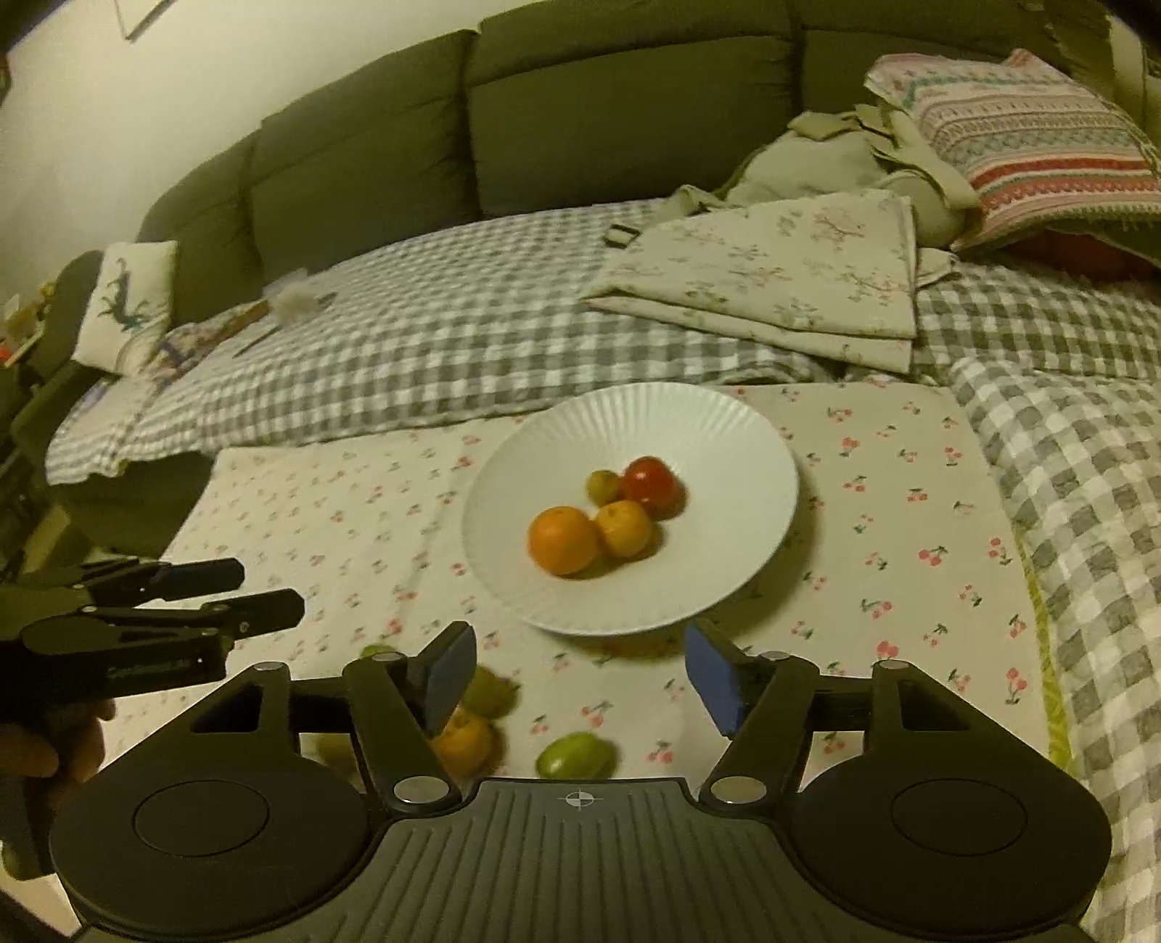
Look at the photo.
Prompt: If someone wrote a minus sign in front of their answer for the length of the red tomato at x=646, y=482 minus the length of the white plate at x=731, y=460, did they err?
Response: No.

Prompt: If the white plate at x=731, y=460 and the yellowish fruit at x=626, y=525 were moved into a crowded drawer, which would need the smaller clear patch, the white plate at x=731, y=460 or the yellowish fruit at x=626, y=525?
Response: The yellowish fruit.

